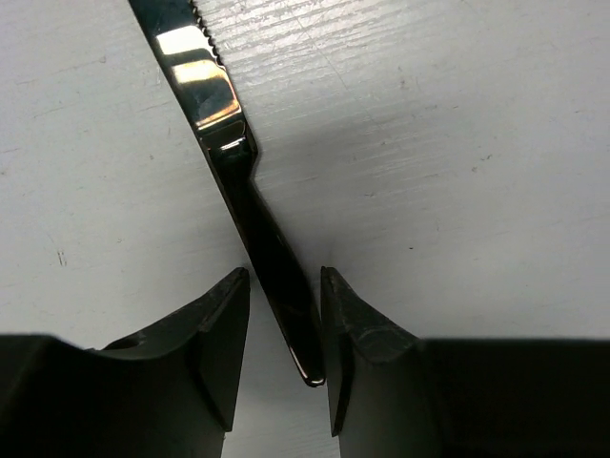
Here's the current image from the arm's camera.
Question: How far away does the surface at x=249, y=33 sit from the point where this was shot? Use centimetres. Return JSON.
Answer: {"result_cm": 11.4}

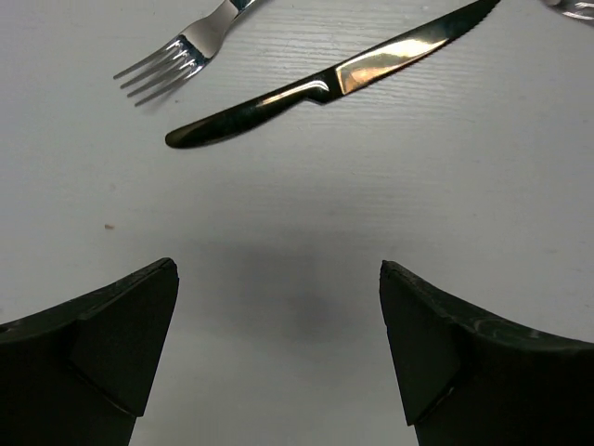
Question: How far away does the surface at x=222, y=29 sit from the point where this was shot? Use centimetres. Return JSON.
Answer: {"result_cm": 22.0}

